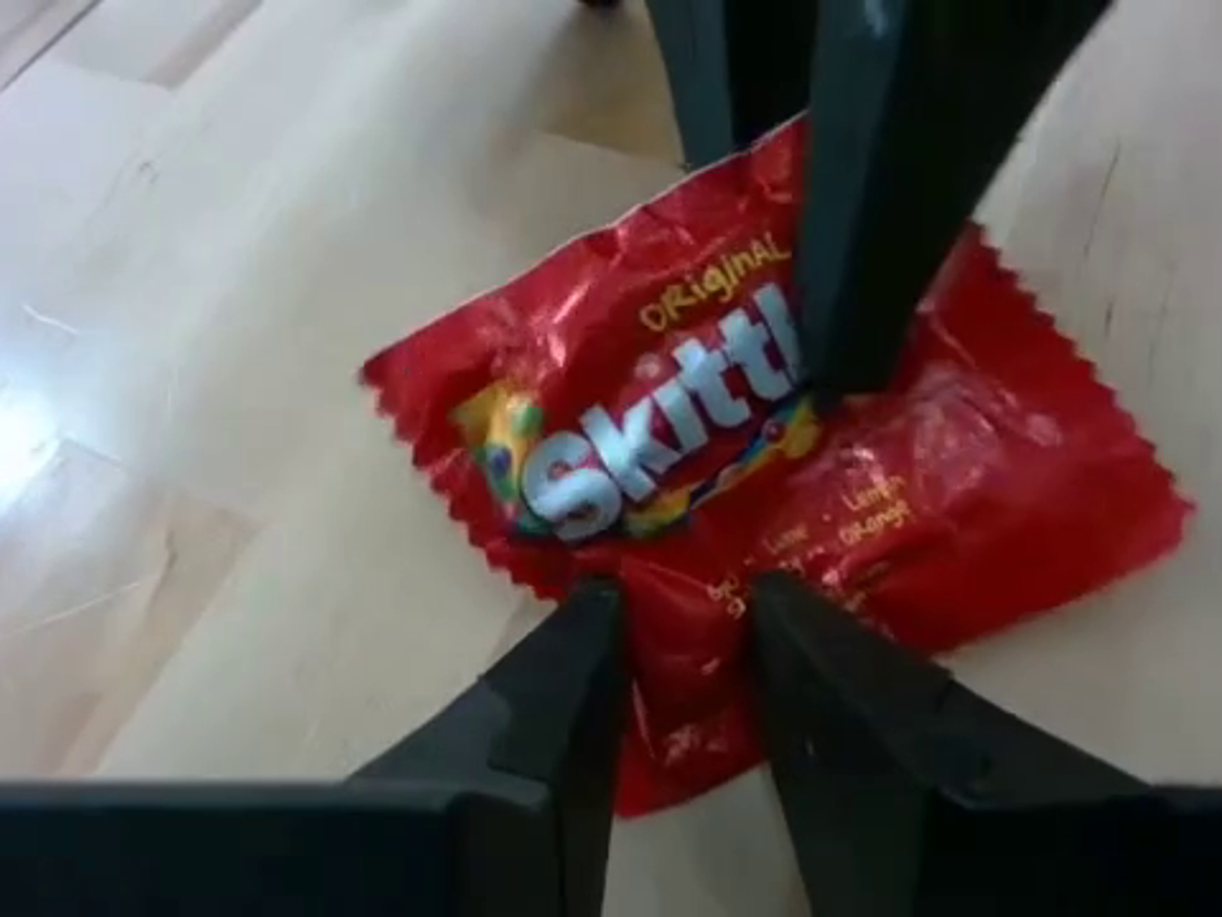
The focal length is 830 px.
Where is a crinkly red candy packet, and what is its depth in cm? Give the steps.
Location: (635, 457)
Opposite edges: (538, 590), (1032, 300)
Size in pixels = √((1032 − 538)² + (590 − 300)²) = 573 px
Actual size ≈ 7.6 cm
Depth = focal length × actual size ÷ size in pixels = 830 × 7.6 ÷ 573 = 11.0 cm
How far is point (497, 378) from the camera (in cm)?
10.7
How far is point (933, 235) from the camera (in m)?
0.097
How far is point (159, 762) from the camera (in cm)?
10.9
